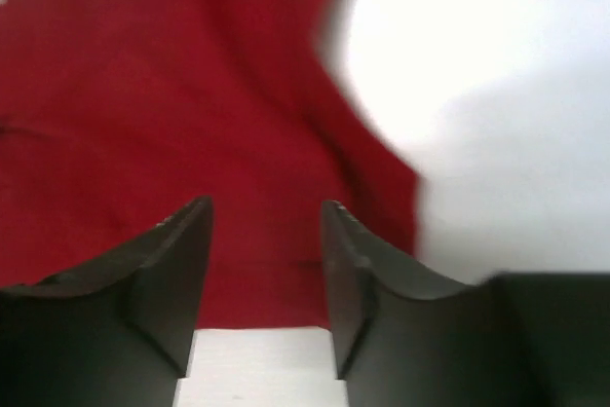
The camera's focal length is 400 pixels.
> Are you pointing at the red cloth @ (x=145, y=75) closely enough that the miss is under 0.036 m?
nope
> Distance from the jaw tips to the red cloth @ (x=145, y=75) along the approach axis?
4.5 in
